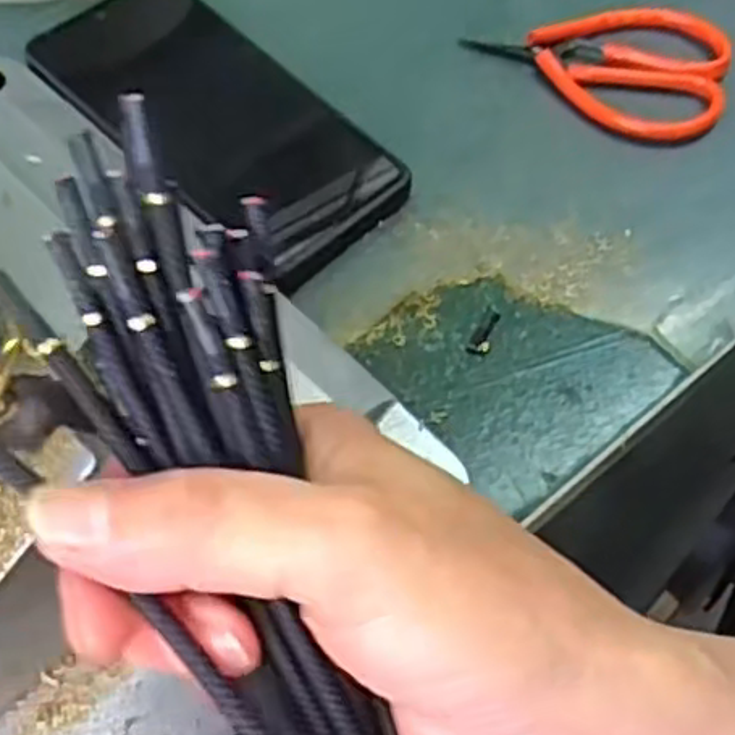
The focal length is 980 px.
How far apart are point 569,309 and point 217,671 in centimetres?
24.8

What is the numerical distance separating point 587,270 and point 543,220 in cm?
2.9

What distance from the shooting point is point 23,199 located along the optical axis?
14.25 inches

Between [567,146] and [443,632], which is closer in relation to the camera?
[443,632]

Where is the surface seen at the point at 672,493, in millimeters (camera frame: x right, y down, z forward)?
(425, 175, 1341)

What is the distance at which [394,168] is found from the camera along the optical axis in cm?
40.3

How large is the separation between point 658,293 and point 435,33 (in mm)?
165

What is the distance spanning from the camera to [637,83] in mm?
435

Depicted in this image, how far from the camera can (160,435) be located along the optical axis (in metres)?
0.18

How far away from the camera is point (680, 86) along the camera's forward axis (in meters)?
0.43

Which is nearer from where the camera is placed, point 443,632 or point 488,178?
point 443,632

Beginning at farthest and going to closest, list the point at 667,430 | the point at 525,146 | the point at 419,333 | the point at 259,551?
the point at 667,430 > the point at 525,146 > the point at 419,333 > the point at 259,551

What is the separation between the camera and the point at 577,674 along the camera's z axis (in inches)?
6.57

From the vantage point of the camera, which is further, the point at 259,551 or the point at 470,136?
the point at 470,136

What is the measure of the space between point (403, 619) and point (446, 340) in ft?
0.73

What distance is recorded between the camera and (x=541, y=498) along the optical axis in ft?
1.11

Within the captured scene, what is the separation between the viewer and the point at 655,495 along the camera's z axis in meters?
1.35

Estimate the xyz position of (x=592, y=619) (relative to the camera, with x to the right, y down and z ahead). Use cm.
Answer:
(4.1, 4.6, 17.4)

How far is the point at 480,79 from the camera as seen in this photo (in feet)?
1.45

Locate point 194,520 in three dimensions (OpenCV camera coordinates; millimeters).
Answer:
(-28, 25, 160)

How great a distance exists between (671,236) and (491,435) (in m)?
0.12

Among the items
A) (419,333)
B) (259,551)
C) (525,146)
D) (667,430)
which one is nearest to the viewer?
(259,551)

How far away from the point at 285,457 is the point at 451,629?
0.142 feet
